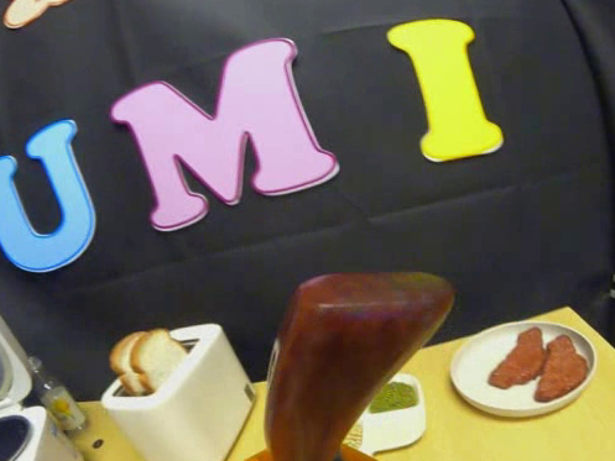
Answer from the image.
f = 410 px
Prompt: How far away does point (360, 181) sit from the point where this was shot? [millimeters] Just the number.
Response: 678

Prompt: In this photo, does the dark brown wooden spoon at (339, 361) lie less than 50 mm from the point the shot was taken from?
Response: nope

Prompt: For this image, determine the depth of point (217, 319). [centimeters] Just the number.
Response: 73.6

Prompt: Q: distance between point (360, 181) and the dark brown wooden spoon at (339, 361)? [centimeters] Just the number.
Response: 62.4

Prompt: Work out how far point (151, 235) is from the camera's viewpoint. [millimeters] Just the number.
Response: 704

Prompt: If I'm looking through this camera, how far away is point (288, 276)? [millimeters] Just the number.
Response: 715

